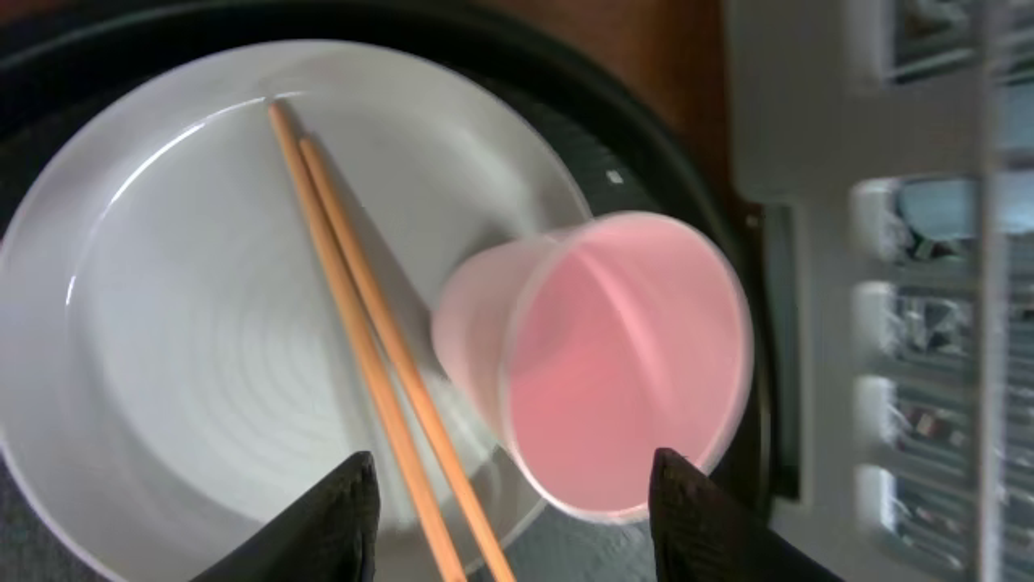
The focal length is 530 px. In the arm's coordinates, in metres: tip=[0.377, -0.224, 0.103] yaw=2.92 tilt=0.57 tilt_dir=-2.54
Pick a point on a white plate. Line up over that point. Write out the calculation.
White plate: pixel (184, 403)
Where the gripper would land: (400, 375)
Error right in the picture ~ -0.068 m
Error up in the picture ~ -0.007 m
Picture right, in the arm's axes = (cos(yaw), sin(yaw)) = (cos(2.92), sin(2.92)) = (-0.976, 0.220)
Picture up, in the arm's axes = (-sin(yaw), cos(yaw)) = (-0.220, -0.976)
Move = error right * picture right + error up * picture up = -0.068 * (-0.976, 0.220) + (-0.007) * (-0.220, -0.976) = (0.068, -0.008) m
Goal = tip + move = (0.377, -0.224) + (0.068, -0.008) = (0.445, -0.232) m
Distance to move = sqrt(0.068**2 + (-0.008)**2) = 0.068 m
Lined up to begin with (within 0.02 m)? 0.068 >= 0.02, so no
